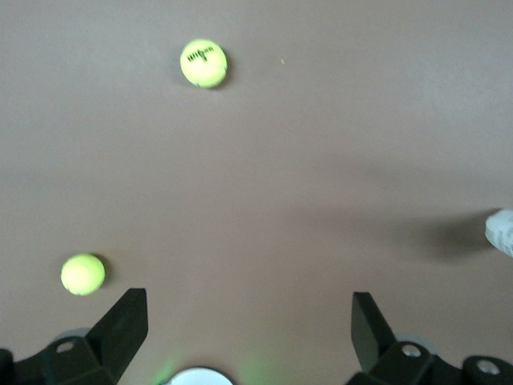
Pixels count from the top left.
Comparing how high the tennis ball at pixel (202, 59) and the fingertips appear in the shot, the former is higher.
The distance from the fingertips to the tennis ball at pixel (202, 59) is 41.8 cm.
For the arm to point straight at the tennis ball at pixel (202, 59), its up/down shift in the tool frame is 20.5 cm up.
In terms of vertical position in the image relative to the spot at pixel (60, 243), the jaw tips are further down.
